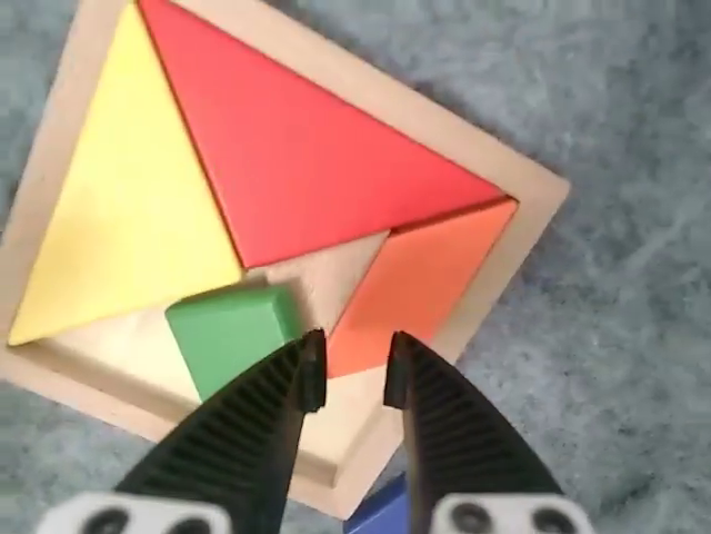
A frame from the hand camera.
Checking: how far is the green square located at 227,333 from the large yellow triangle located at 122,223? No need to be exact. Say it as you would aloud.
Thirty-nine millimetres.
Estimate depth: the green square located at 227,333. No need to be exact. Say it as you would aloud.
One hundred thirty-six millimetres.
Say whether the large yellow triangle located at 122,223 is located less than 60 millimetres from the camera that shot this. Yes or no?
No.
Depth check: is the point at 96,323 in front of the point at 321,337 from the camera's point of view? Yes or no?
No.
Is the separation between the point at 346,373 and the camera under 200 millimetres? Yes or no?
Yes.
Depth to the point at 512,487, please. No need to be exact. Say it as you would aloud.
Eighty millimetres.
What is the distance between the camera and the point at 113,53? No need to be exact. Say it as you would aloud.
One hundred sixteen millimetres.
What distance separates the point at 578,118 from the point at 512,487? No need to be exact. Say it as you would aloud.
Ninety-two millimetres.
